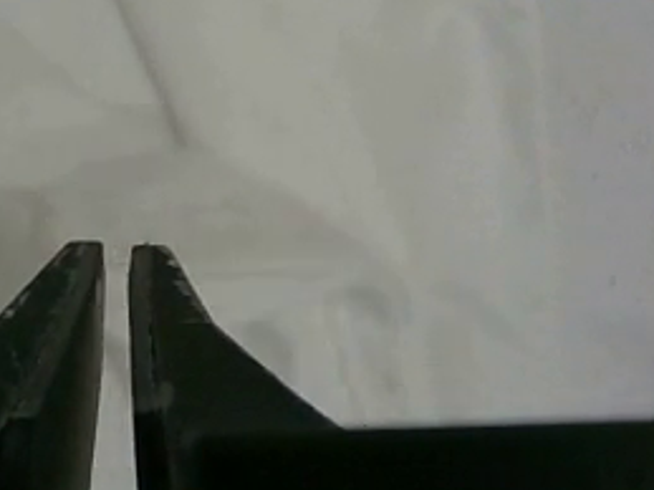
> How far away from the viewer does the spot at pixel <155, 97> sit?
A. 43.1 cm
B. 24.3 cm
B
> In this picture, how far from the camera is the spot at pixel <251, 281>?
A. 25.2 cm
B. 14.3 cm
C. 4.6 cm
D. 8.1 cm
A
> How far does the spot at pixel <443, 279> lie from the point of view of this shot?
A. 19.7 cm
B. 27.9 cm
B
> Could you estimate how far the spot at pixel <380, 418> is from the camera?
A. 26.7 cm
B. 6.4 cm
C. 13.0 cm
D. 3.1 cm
A
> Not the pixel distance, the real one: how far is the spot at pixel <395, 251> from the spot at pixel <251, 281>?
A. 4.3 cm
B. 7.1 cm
A
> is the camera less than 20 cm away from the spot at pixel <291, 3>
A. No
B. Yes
A
